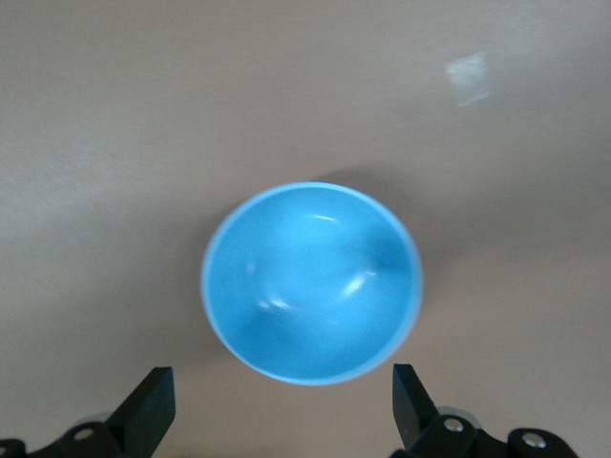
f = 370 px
Relative to my fingers, the bowl @ (312, 281) is on my right.
In the pointing direction, the distance still to close between the jaws and the bowl @ (312, 281) is 111 mm.
As shown by the wrist cam, the gripper reaches the bowl @ (312, 281) in aim by moving up.
